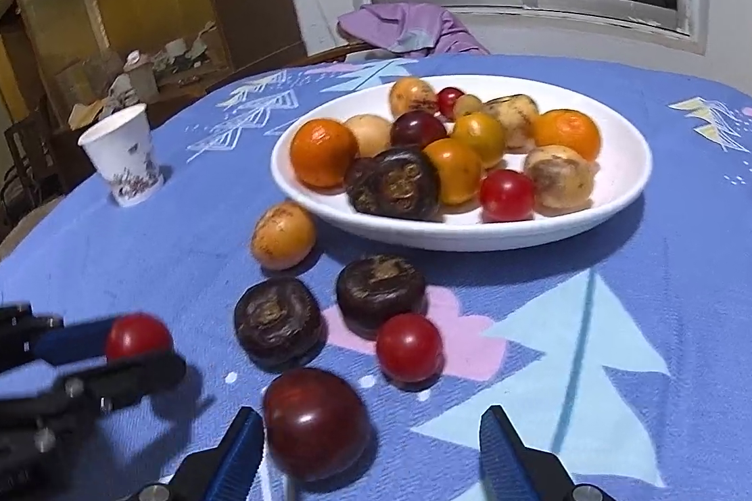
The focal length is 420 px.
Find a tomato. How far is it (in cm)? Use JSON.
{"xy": [410, 342], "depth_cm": 15.7}
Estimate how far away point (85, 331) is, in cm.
14.9
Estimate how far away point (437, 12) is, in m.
0.88
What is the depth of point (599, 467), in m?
0.13
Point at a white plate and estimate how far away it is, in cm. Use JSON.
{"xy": [624, 159], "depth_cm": 22.8}
